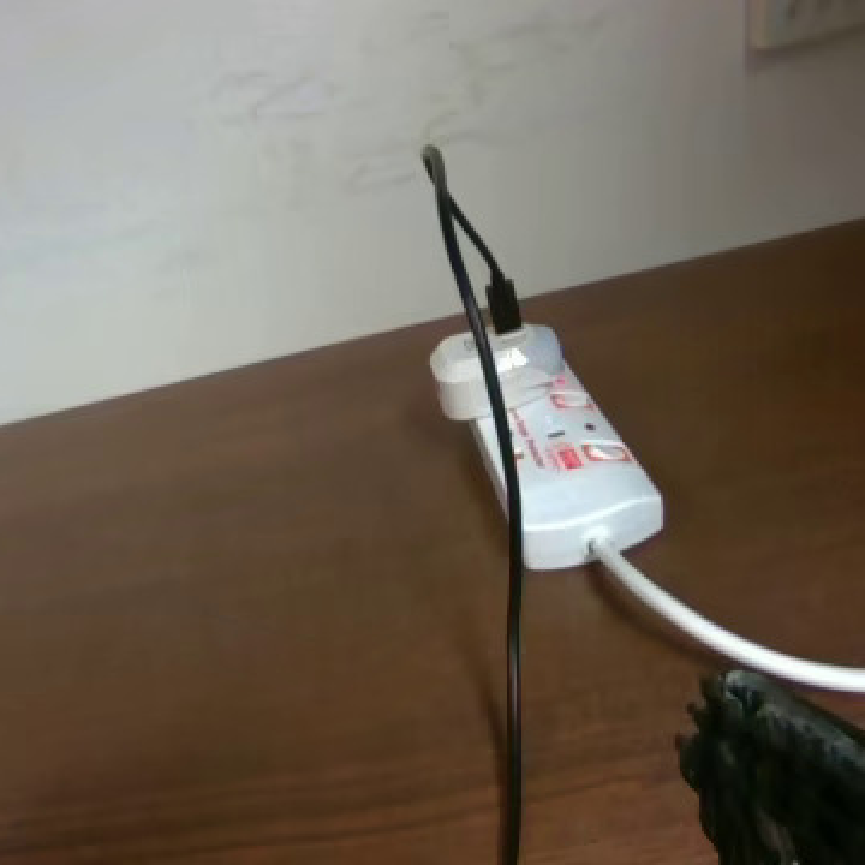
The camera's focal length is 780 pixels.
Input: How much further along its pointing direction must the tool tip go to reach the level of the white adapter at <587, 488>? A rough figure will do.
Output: around 23 cm
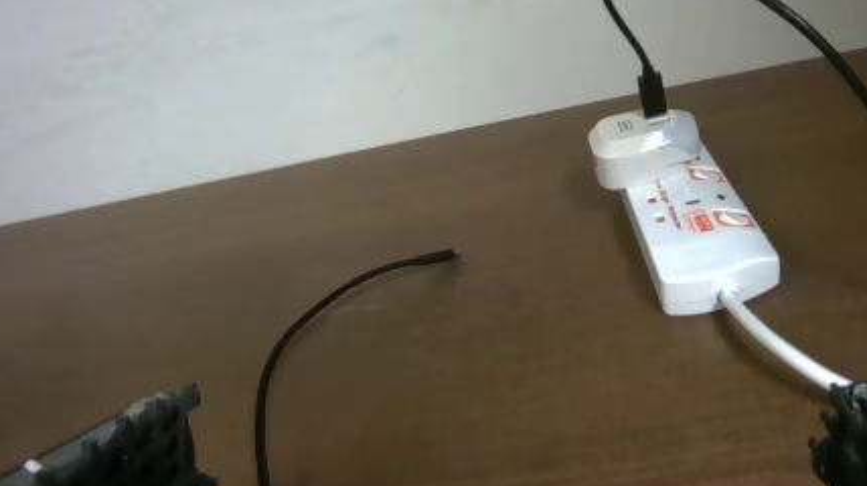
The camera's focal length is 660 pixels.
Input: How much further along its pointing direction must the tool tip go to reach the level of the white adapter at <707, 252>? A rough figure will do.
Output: around 23 cm
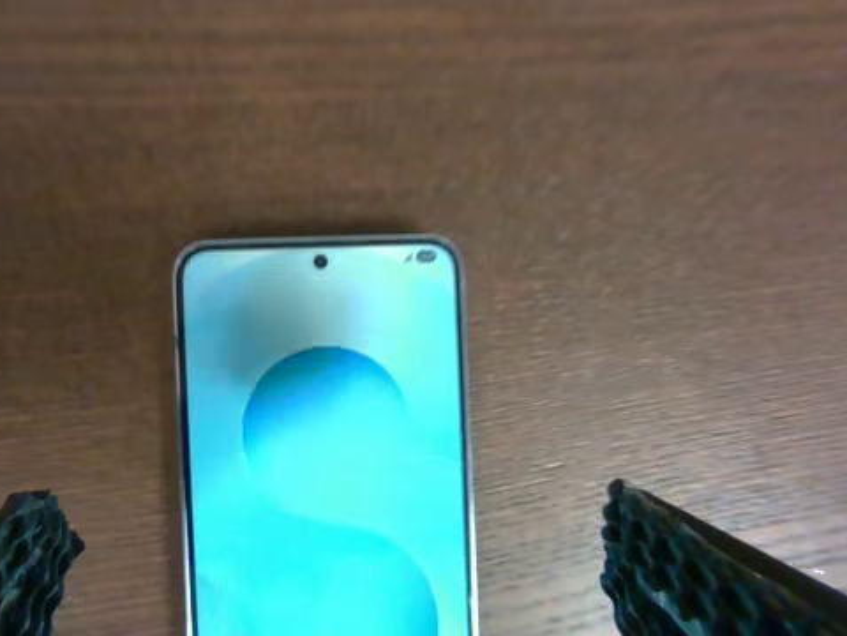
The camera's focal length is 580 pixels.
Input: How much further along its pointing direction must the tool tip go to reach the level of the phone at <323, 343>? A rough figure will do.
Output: around 5 cm
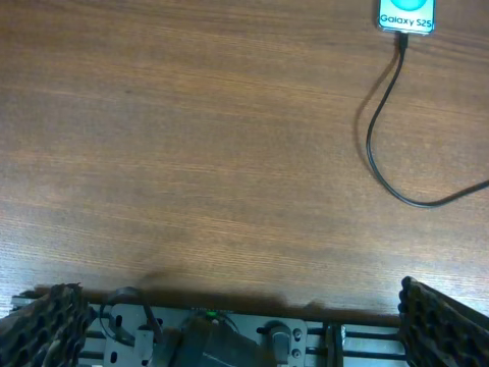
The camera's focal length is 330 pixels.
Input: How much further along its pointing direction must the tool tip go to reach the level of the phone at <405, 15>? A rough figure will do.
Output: around 38 cm
